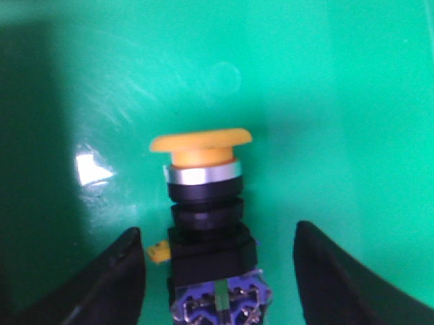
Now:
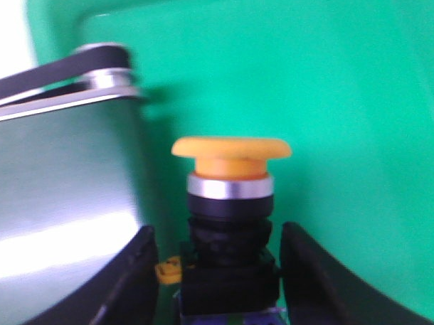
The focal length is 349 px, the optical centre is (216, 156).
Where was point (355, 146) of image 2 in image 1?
[322, 86]
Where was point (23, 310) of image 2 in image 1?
out of view
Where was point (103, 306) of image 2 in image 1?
on the gripper
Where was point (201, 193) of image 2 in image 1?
moved
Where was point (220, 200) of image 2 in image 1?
moved
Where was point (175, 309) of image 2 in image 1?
on the gripper
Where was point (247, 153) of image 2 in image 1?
moved
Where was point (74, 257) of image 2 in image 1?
out of view
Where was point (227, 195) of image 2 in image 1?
moved
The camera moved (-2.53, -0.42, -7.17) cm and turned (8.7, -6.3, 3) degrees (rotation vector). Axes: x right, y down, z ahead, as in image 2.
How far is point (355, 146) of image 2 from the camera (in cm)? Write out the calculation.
Match in image 1: (322, 86)
Lens distortion: small
Corrected for the turn = (322, 86) rotated by (-8.7, 6.3, -3) degrees = (360, 132)
Parallax in y = 132 − 146 = -14 px
Pixels from centre = 132 − 156 = -24 px
Depth = (focal length × move down − pixels from centre × move ahead) ÷ parallax = (349 × (-0.42) − (-24) × (-7.17)) ÷ (-14) = (-146.58 − 172.08) ÷ (-14) = -318.66 ÷ (-14) = 22.8 cm
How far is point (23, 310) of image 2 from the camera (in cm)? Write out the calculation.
Match in image 1: out of view, so can't triangulate
Estimated depth ≈ 13.8 cm
